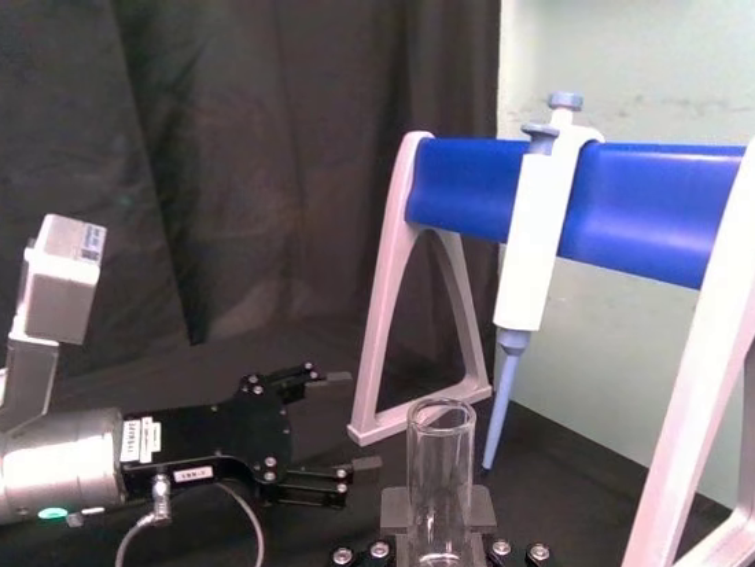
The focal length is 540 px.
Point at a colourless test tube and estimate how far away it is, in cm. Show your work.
Pixel: (439, 422)
Edges: (411, 507), (470, 507)
Size in the image = 470 - 411 = 59 px
Physical size ≈ 1.5 cm
Depth = focal length × physical size / size in the image = 540 × 1.5 / 59 = 13.7 cm
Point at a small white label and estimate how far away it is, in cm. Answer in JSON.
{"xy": [201, 472], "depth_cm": 31.8}
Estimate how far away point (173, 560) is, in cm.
38.5
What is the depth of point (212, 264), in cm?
74.5
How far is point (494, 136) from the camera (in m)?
0.851
